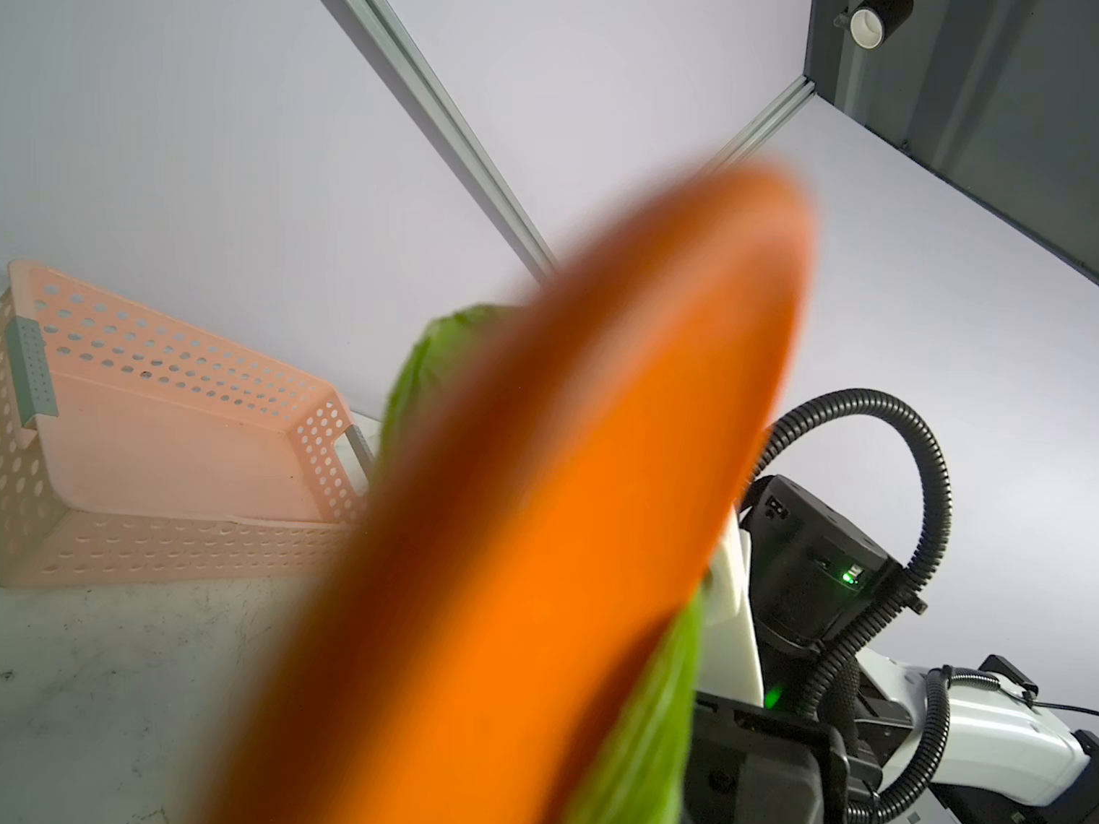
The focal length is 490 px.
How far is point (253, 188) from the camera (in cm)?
50.3
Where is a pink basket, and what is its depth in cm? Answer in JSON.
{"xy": [165, 467], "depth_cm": 42.4}
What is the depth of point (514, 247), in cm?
75.7
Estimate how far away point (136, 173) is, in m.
0.44
